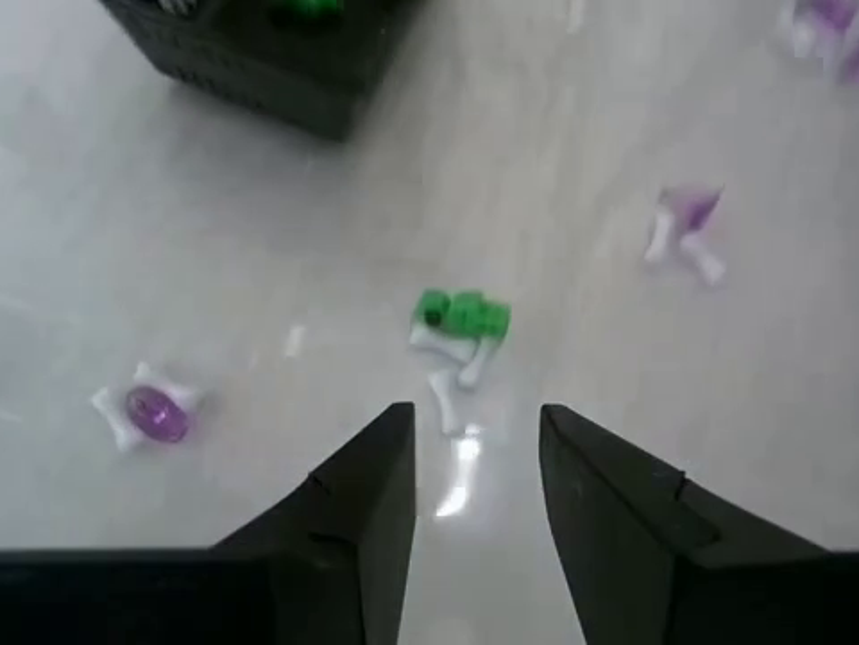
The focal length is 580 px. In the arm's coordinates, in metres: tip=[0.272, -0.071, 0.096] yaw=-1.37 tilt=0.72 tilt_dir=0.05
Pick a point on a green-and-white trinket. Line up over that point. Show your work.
Green-and-white trinket: pixel (459, 326)
Going straight down, the gripper lands at: (419, 484)
Gap right in the picture ≈ 0.012 m
Gap up in the picture ≈ 0.055 m
Picture right, in the arm's axes = (cos(yaw), sin(yaw)) = (cos(-1.37), sin(-1.37)) = (0.199, -0.980)
Picture up, in the arm's axes = (-sin(yaw), cos(yaw)) = (0.980, 0.199)
Move = gap right × picture right + gap up × picture up = 0.012 × (0.199, -0.980) + 0.055 × (0.980, 0.199) = (0.056, -0.001) m
Goal = tip + move = (0.272, -0.071) + (0.056, -0.001) = (0.328, -0.072) m
Distance to move = √(0.056² + (-0.001)²) = 0.056 m
Lined up to begin with (within 0.02 m)? 0.056 ≥ 0.02, so no
